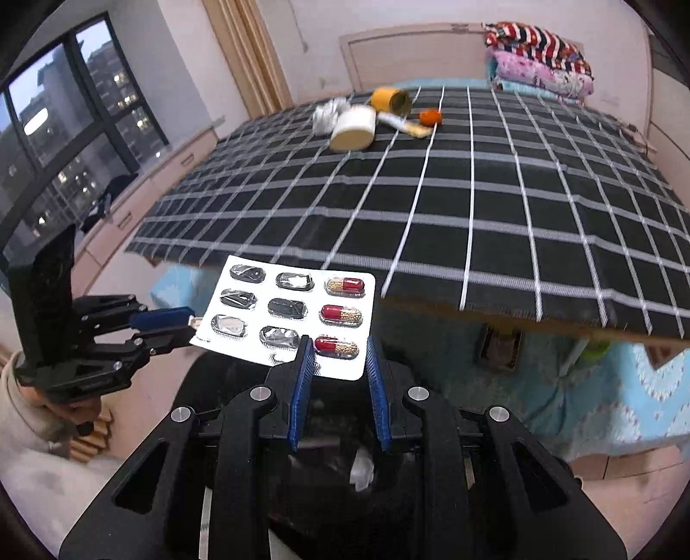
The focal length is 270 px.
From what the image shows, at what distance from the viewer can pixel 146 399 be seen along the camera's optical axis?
3.362 ft

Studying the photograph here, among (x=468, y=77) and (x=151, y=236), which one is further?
(x=468, y=77)

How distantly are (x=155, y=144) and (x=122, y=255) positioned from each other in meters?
1.198

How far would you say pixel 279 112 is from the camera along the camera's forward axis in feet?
1.823

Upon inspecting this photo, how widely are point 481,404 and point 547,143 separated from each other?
368 mm

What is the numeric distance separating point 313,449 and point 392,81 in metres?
2.189

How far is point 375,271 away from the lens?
0.175 metres

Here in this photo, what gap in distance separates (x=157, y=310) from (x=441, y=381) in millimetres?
378

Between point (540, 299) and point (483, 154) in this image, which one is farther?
point (483, 154)

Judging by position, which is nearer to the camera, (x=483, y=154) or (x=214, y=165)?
(x=483, y=154)

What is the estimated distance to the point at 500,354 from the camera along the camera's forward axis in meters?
0.350

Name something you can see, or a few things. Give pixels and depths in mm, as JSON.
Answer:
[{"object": "checked bedspread", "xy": [475, 207], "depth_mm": 188}, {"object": "foil blister pack", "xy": [289, 312], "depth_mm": 137}, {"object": "cream cylinder", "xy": [355, 128], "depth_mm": 270}, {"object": "yellow tube", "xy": [391, 100], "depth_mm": 300}, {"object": "white scrap", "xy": [361, 472], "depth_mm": 289}, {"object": "crumpled white wad", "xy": [328, 114], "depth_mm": 340}]

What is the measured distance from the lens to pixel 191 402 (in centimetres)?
35.6

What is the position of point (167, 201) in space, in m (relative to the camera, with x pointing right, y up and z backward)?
(-0.341, 0.157, -0.415)

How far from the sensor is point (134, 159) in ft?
4.795

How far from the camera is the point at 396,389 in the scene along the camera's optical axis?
0.084 m

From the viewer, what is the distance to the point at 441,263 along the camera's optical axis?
0.164m

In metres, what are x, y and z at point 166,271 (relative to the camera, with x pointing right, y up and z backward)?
(-0.639, 0.038, -0.801)
